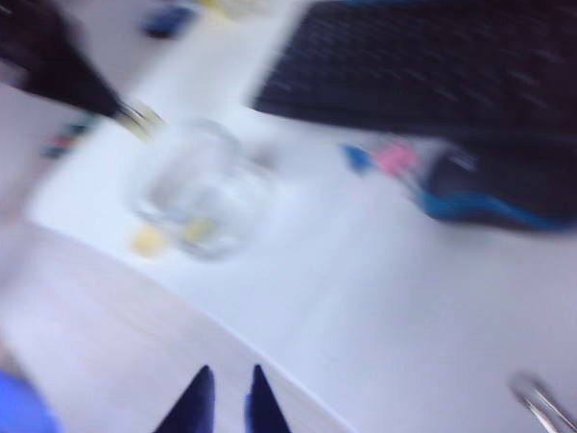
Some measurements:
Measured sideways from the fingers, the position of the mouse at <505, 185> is 0.135 m to the right.
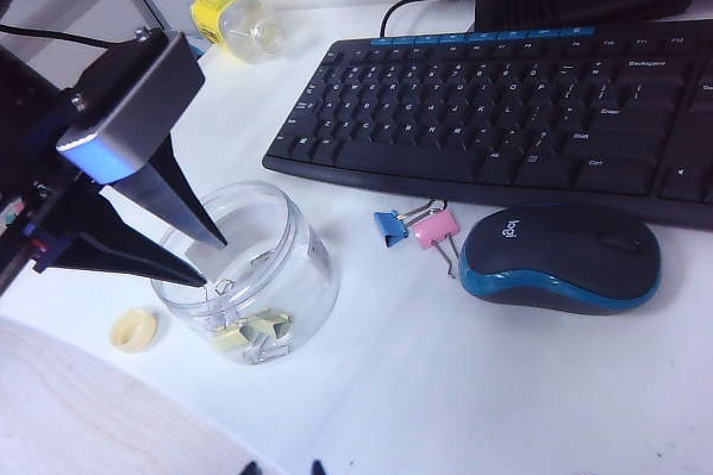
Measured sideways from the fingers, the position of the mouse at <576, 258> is 0.121 m to the right.
